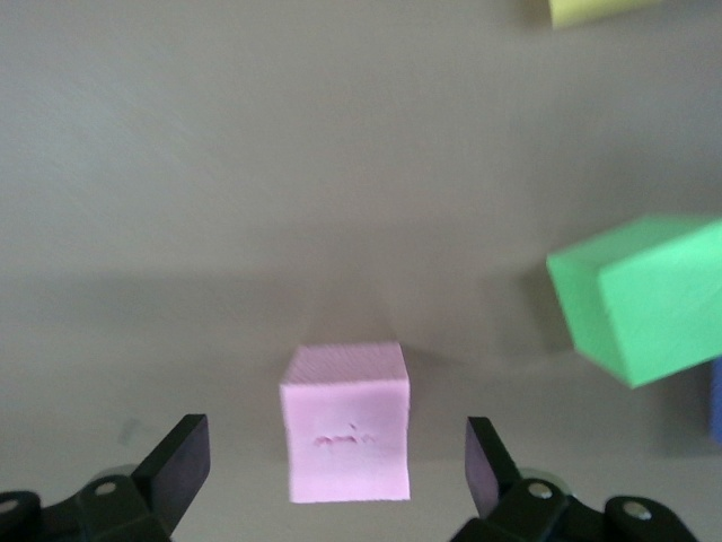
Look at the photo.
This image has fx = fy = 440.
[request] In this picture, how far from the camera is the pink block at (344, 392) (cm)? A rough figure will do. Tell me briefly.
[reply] The distance from the camera to the pink block at (344, 392) is 21 cm.
